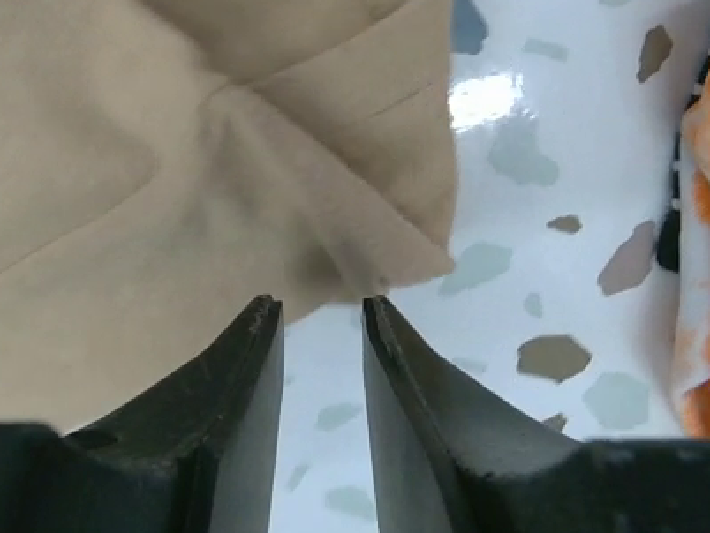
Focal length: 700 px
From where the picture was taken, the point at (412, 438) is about 7.9 cm away.
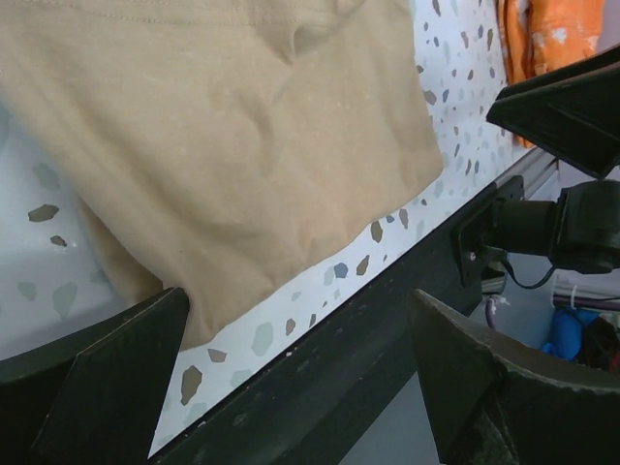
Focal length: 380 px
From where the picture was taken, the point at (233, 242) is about 19.6 cm away.
